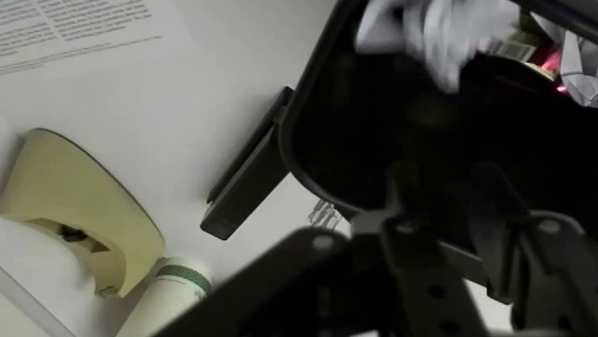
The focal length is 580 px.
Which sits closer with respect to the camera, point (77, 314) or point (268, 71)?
point (268, 71)

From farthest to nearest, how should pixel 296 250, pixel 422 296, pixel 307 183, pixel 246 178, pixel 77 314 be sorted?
pixel 77 314
pixel 246 178
pixel 307 183
pixel 296 250
pixel 422 296

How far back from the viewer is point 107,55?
18.17 inches

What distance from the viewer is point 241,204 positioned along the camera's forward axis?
536 mm

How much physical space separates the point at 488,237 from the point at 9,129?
52.7 cm

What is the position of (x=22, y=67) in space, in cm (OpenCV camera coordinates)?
(-22.9, -8.5, 49.6)

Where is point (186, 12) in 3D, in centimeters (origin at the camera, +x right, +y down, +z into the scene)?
(-7.9, -11.0, 41.1)

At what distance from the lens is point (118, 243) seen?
590mm

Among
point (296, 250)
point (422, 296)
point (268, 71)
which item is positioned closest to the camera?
point (422, 296)

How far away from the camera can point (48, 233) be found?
59.8cm

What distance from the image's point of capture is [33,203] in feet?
1.760

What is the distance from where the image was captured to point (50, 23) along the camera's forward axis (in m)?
0.451

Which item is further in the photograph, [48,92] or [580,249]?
[48,92]

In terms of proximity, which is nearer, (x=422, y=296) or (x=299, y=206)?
(x=422, y=296)

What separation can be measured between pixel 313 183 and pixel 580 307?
0.176 metres

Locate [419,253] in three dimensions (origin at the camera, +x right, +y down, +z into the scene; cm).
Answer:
(2.4, 1.7, 11.7)

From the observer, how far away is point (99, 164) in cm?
57.3

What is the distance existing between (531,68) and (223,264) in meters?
0.409

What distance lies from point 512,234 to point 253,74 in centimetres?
32.8

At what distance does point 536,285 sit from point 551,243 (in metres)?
0.011

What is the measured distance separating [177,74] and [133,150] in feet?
0.383

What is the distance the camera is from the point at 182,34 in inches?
16.78

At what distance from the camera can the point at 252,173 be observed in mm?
495
